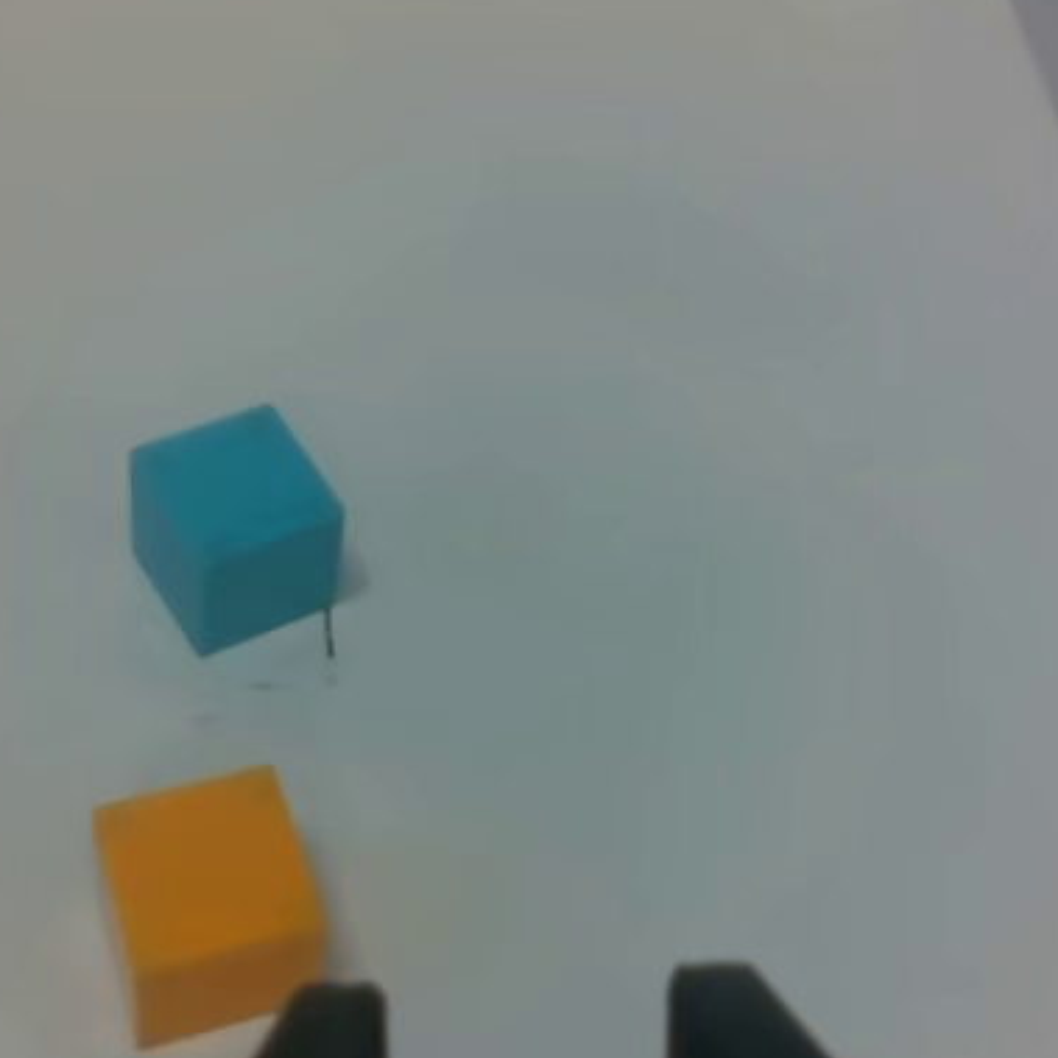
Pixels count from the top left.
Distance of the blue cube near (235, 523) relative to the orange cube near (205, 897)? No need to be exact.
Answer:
10 centimetres
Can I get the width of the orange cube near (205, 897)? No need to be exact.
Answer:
4 centimetres
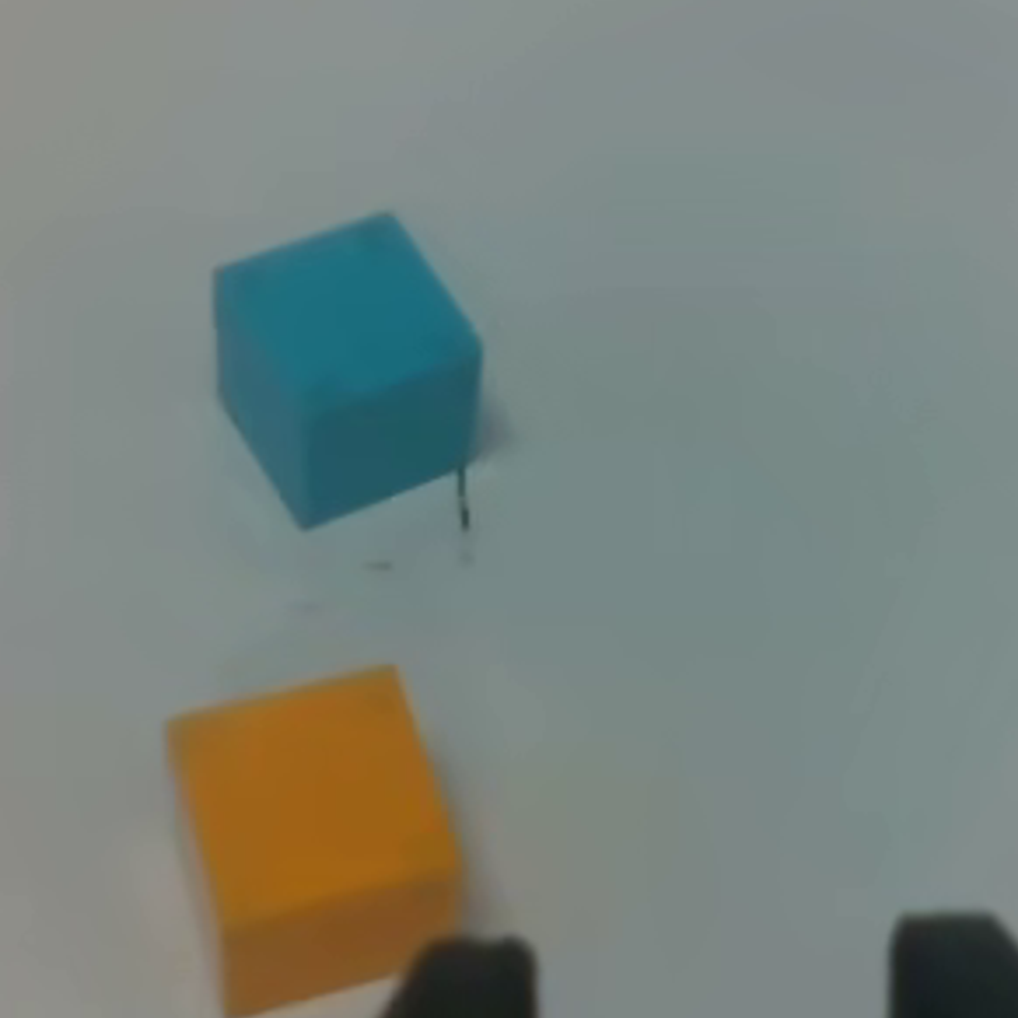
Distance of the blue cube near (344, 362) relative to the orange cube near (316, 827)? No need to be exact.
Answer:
10 centimetres
